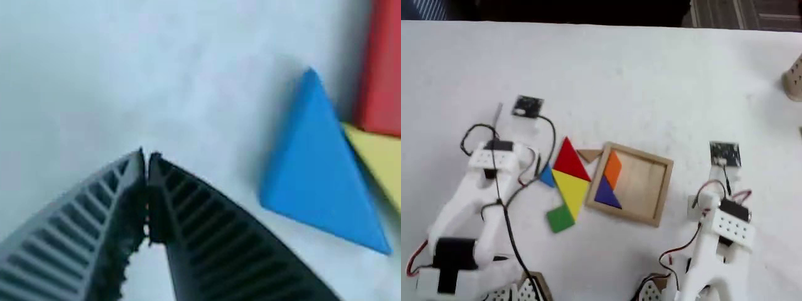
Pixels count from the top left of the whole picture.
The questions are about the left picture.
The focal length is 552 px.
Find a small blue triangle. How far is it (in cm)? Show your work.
Location: (315, 164)
Opposite edges: (260, 201), (353, 159)
Size in the image = sqrt((353 - 260)^2 + (201 - 159)^2) = 102 px
True size ≈ 2.4 cm
Depth = focal length * true size / size in the image = 552 * 2.4 / 102 = 13.0 cm
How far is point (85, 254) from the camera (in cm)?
9.4
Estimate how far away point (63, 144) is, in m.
0.139
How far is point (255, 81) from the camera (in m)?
0.134
